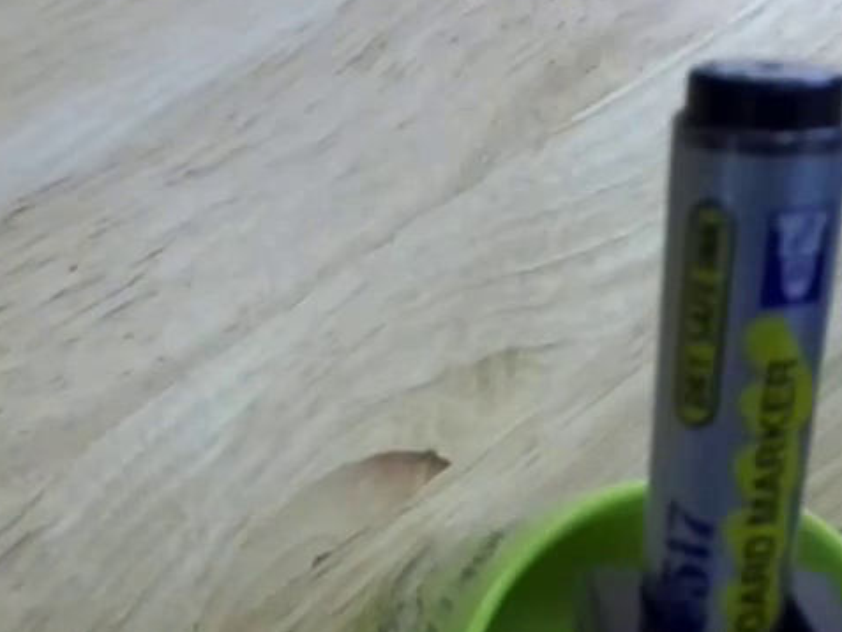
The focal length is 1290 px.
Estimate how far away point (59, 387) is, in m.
0.281
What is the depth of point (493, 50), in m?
0.313
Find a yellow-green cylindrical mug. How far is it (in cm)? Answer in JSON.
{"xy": [468, 622], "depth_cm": 20.3}
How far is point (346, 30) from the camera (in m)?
0.304
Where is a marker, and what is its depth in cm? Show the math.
Location: (759, 145)
Opposite edges: (651, 423), (807, 441)
Size in the image = √((807 − 651)² + (441 − 423)²) = 157 px
True size ≈ 1.7 cm
Distance = focal length × true size ÷ size in the image = 1290 × 1.7 ÷ 157 = 14.0 cm
